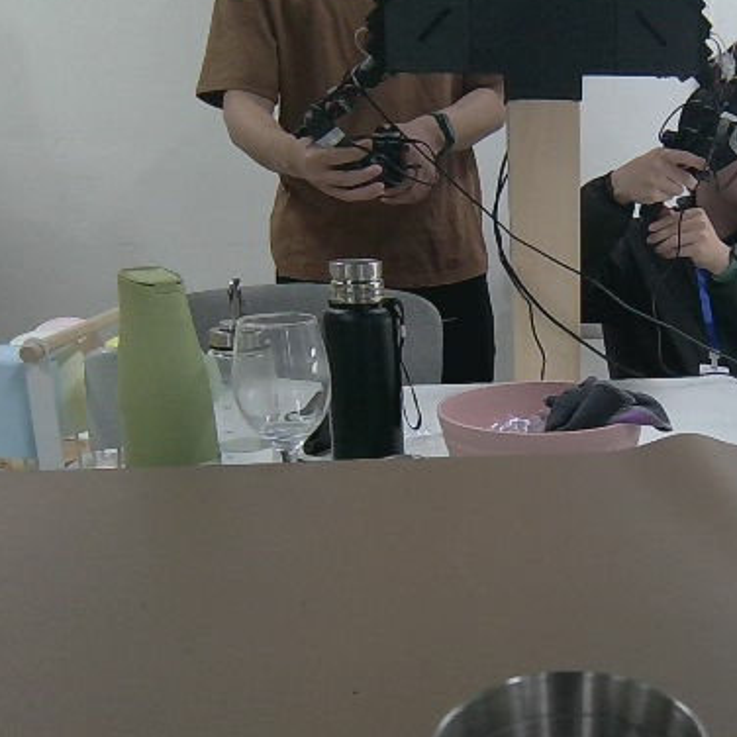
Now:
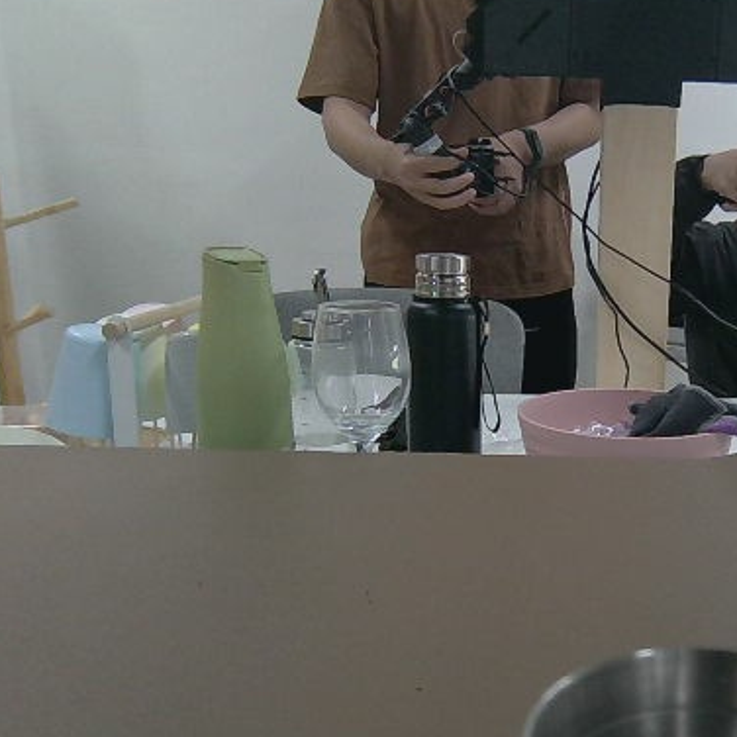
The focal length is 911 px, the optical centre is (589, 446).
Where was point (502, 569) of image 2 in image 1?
[427, 573]
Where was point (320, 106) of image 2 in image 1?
[220, 100]
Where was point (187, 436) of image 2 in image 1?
[111, 451]
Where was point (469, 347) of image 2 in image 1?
[387, 351]
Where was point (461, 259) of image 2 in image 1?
[374, 265]
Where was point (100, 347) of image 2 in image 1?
[18, 369]
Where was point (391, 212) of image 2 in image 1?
[298, 204]
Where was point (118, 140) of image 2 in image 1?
[9, 133]
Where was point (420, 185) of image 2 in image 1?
[326, 177]
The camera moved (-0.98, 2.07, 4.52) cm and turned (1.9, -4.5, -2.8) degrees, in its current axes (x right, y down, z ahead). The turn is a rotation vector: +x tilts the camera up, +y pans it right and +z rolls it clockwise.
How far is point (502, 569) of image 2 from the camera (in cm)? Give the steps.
Same point in image 1: (427, 573)
Lens distortion: small
With the camera's turn undone = (427, 573) rotated by (-1.9, 4.5, 2.8) degrees = (493, 596)
Shift in y = 596 − 569 = 27 px
Pixels from centre = 596 − 446 = 150 px
Depth = (focal length × move down − pixels from centre × move ahead) / shift = (911 × 2.07 − 150 × 4.52) / 27 = (1885.77 − 678) / 27 = 1207.77 / 27 = 44.7 cm
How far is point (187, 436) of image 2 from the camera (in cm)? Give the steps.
Same point in image 1: (111, 451)
Lens distortion: small
With the camera's turn undone = (111, 451) rotated by (-1.9, 4.5, 2.8) degrees = (198, 460)
Shift in y = 460 − 436 = 24 px
Pixels from centre = 460 − 446 = 14 px
Depth = (focal length × move down − pixels from centre × move ahead) / shift = (911 × 2.07 − 14 × 4.52) / 24 = (1885.77 − 63.28) / 24 = 1822.49 / 24 = 75.9 cm
